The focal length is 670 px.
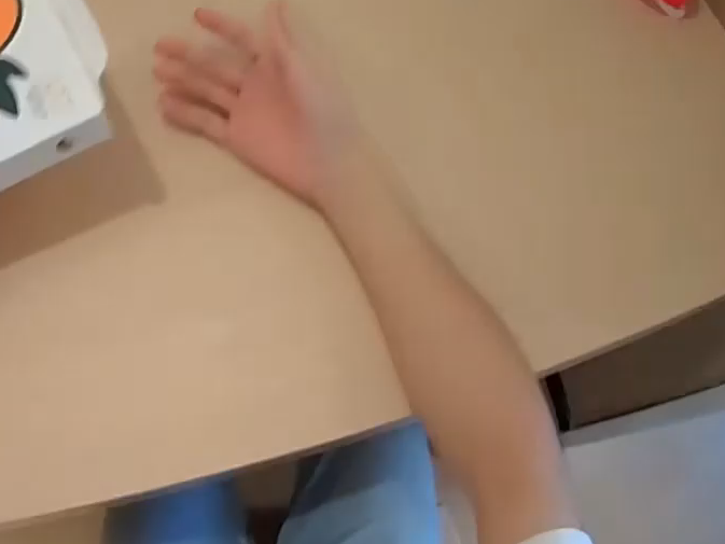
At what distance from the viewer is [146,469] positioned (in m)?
0.415

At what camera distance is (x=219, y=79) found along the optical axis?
1.568 ft

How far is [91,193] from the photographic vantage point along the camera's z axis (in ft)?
1.516

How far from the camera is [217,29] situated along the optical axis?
0.475 meters

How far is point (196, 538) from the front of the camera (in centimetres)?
59.9

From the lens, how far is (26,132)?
35.0 cm

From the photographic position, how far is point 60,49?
36.5 cm

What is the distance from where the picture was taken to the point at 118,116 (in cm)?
48.6

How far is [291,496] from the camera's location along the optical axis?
69.3cm
